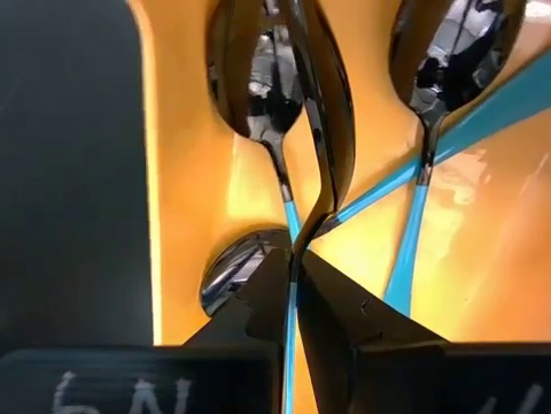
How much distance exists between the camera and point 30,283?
9.36 inches

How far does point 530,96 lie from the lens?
12.0cm

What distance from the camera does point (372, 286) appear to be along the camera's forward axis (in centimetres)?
17.4

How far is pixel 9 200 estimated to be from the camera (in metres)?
0.20

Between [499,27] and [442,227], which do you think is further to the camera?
[442,227]

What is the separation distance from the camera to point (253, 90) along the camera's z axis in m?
0.12

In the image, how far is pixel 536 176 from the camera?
0.435ft

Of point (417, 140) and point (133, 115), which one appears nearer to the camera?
point (417, 140)

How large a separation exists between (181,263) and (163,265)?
1.3 centimetres

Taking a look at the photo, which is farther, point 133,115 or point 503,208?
point 133,115

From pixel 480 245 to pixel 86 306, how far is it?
0.745 ft

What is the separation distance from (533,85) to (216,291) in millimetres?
136

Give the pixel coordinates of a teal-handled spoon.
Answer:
[317,105]

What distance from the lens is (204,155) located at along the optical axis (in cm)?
13.4

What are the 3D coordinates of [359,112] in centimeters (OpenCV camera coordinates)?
(3.0, -3.4, 13.5)

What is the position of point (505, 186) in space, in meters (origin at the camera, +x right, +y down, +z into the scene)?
(0.084, -0.007, 0.138)

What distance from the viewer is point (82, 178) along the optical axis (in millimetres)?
185

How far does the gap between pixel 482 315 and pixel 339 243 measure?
0.07 metres
